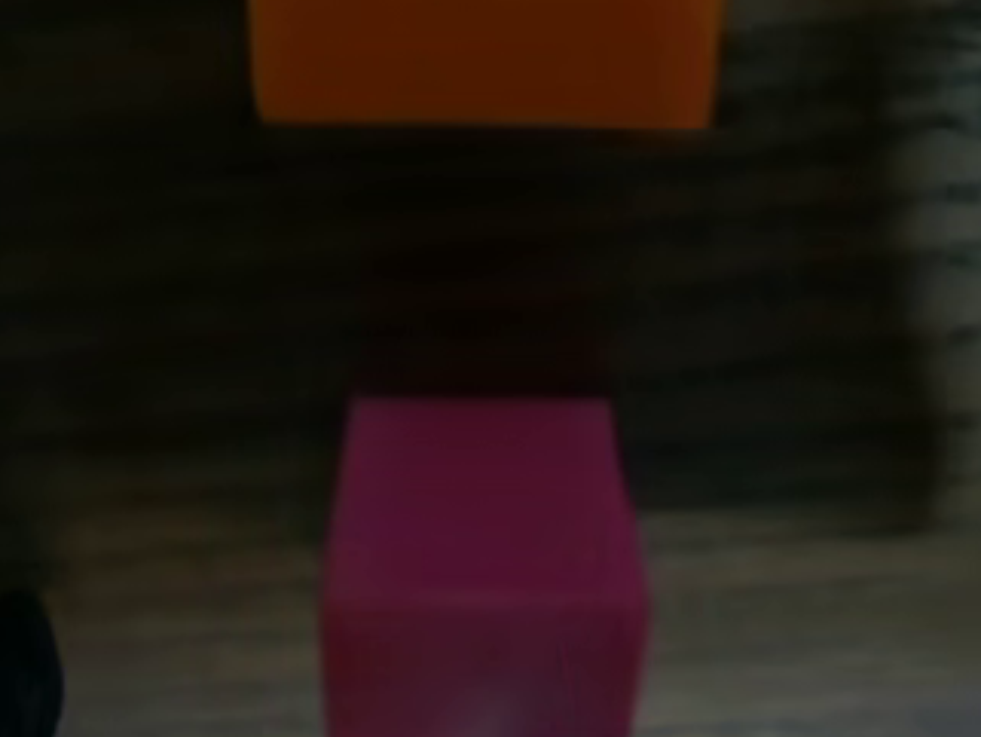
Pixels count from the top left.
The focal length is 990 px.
If I want the fingers aimed exactly at the smooth red cube at (484, 561), how do I shift them without going forward?
[a] left: 0.1 in, then down: 0.8 in
[b] left: 0.1 in, then up: 0.8 in
[b] left: 0.1 in, then up: 0.8 in
